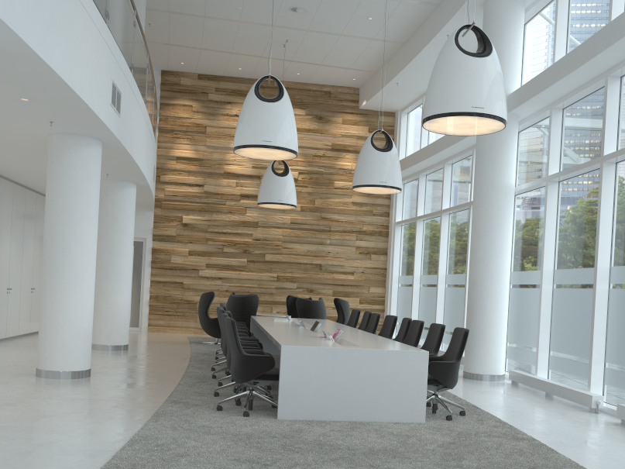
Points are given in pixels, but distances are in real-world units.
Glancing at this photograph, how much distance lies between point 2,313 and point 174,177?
609 centimetres

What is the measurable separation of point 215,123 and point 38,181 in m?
5.74

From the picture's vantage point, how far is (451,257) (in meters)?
14.7

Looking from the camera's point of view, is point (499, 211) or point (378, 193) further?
point (378, 193)

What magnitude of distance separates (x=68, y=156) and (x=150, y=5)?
6.26 meters

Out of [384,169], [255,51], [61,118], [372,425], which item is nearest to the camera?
[372,425]

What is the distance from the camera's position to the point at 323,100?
1845 cm

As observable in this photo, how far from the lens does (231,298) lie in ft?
45.1

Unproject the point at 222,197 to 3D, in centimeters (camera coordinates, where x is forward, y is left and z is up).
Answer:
(1797, 232, 95)

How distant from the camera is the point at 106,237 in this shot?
12.6m

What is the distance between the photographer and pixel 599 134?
9.27 meters

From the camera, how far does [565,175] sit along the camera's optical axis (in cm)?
982

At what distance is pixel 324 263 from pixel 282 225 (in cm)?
148

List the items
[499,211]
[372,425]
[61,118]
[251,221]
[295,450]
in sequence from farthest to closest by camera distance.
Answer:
1. [251,221]
2. [499,211]
3. [61,118]
4. [372,425]
5. [295,450]

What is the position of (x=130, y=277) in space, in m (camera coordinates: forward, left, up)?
(12.79, 3.37, -0.81)

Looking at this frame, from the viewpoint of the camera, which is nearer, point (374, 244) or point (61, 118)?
point (61, 118)

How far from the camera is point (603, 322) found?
8.60 meters

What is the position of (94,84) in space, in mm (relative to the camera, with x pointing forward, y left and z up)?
(7620, 2347, 1604)

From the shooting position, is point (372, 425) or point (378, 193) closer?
point (372, 425)

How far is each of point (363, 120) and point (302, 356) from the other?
12.7m

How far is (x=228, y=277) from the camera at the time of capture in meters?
17.8

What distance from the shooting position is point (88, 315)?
351 inches

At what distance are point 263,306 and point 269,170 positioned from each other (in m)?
4.32
